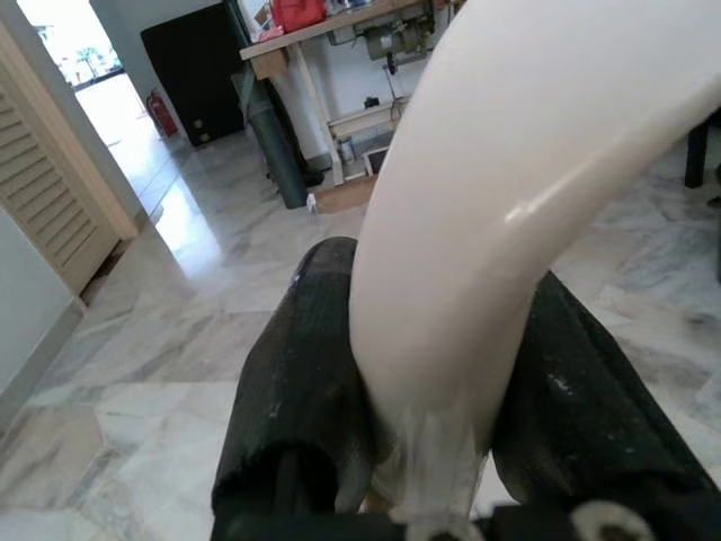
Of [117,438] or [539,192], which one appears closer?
[539,192]

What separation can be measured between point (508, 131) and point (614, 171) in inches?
0.64

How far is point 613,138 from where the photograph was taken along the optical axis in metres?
0.063

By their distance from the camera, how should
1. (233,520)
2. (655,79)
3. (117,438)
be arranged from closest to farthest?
(655,79), (233,520), (117,438)

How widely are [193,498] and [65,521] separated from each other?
0.314m

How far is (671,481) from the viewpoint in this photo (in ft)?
0.255

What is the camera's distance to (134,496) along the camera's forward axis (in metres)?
1.020

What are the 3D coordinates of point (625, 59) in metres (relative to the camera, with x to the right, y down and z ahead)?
(0.036, -0.028, 0.061)

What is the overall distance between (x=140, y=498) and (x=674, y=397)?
112.7 cm

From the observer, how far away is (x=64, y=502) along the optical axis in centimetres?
106.5

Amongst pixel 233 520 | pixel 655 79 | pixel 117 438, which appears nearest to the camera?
pixel 655 79

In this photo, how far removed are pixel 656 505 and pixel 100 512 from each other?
123.6 centimetres

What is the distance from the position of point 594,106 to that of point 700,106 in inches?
0.55

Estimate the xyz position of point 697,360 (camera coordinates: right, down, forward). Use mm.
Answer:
(672, 188, 906)

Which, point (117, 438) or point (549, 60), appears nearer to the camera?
point (549, 60)

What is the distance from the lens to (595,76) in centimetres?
6.2

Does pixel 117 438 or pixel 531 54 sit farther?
pixel 117 438

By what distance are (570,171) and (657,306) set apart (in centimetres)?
116.9

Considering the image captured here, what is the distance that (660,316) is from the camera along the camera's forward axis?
3.311 feet

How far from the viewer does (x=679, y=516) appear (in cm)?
7.5

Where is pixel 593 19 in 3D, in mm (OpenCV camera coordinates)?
(32, -34, 62)

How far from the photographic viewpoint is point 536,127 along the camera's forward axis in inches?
2.59

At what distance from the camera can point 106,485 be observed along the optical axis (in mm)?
1069
